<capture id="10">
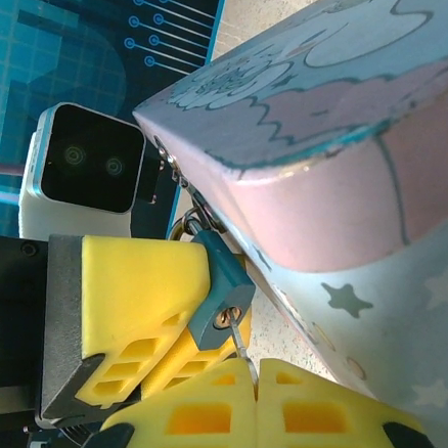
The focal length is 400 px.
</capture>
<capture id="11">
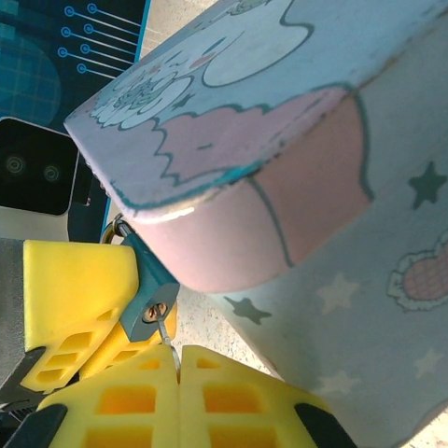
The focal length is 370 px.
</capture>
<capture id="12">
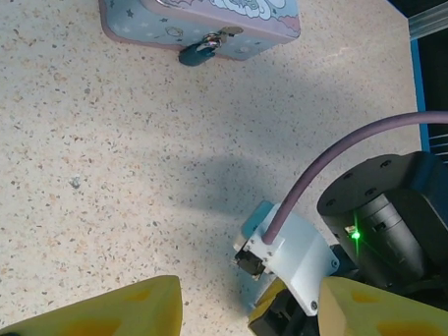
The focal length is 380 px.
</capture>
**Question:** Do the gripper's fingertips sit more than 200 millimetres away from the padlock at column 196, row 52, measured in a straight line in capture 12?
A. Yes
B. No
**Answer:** A

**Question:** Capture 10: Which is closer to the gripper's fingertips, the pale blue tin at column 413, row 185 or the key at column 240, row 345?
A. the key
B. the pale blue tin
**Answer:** A

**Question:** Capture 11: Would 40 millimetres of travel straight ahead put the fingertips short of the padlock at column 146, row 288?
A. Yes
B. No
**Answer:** B

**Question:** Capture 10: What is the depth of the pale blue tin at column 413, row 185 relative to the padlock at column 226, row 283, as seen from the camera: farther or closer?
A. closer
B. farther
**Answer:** A

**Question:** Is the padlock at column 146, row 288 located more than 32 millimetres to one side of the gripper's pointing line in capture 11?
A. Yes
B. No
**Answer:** B

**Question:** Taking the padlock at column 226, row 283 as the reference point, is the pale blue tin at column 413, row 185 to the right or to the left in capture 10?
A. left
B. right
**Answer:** B

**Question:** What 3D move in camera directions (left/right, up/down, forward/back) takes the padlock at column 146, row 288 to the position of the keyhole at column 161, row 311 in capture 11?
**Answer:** Right 4 millimetres, then down 8 millimetres, then forward 5 millimetres.

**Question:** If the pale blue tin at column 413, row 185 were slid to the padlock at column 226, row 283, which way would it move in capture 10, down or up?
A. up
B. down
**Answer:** B

